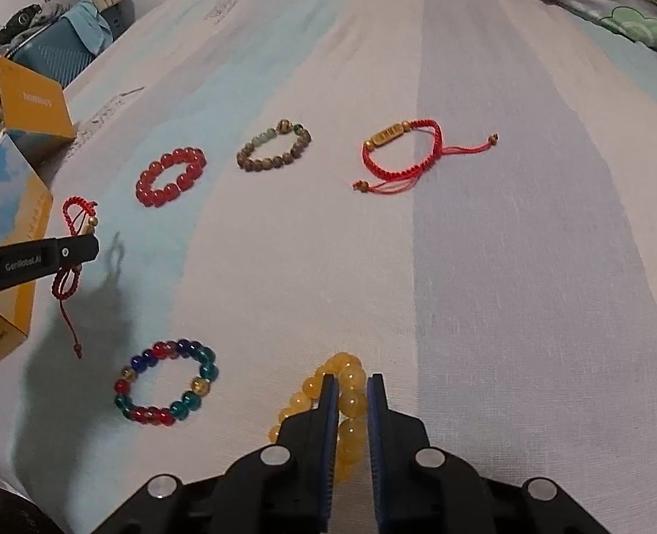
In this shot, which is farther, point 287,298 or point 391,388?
point 287,298

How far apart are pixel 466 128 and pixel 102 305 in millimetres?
310

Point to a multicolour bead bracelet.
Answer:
(165, 382)

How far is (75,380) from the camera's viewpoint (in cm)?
20.4

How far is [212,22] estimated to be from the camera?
72.3 centimetres

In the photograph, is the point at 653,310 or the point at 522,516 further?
the point at 653,310

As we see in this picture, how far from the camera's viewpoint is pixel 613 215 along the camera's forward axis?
0.613 feet

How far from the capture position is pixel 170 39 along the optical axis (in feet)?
2.392

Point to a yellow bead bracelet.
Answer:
[350, 402]

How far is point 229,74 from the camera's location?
1.464 ft

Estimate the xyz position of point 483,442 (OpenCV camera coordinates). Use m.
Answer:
(0.069, 0.078, 0.138)

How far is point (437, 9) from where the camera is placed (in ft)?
1.630

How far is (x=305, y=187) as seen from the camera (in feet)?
0.817

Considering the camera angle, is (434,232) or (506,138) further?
(506,138)

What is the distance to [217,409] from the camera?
0.570 ft

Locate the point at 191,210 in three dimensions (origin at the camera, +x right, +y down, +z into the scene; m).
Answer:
(-0.106, -0.044, 0.266)

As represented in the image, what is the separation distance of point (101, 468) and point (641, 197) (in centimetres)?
40.8

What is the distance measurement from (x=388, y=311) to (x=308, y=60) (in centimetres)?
37.0

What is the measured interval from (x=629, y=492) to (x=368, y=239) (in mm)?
202
